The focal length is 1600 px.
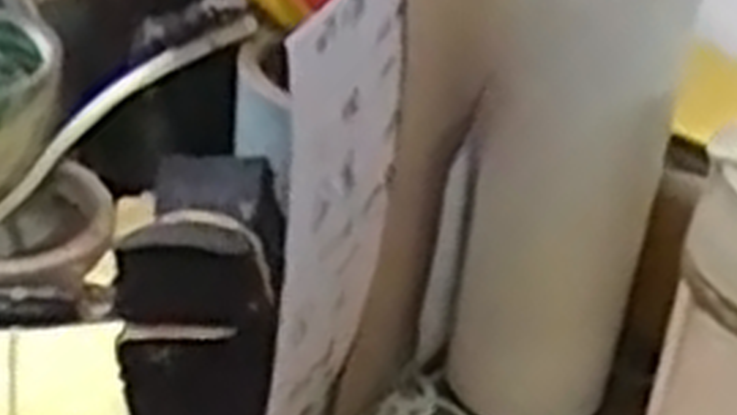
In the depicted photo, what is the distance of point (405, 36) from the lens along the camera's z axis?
52.5cm

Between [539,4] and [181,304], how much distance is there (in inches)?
6.42

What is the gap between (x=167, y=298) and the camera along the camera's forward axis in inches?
22.32

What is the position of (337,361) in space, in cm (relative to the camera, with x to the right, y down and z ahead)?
(-1.1, 5.5, 56.8)

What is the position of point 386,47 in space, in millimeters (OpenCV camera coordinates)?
(6, -51, 513)

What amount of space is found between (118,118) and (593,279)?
22.2 centimetres

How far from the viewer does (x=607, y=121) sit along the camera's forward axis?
1.827 ft

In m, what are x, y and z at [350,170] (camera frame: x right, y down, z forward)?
(-0.006, -0.012, 0.515)

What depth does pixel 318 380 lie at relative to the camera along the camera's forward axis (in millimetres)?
560

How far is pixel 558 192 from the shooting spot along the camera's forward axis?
0.57 meters

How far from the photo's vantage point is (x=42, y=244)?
70.2cm

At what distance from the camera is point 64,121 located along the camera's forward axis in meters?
0.68

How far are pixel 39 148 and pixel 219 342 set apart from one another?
156mm

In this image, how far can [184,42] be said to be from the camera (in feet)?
2.16

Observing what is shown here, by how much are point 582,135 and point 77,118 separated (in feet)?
0.75

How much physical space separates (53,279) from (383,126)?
0.19 m

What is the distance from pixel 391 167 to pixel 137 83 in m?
0.17

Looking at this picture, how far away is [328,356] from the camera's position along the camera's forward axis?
55.9 cm
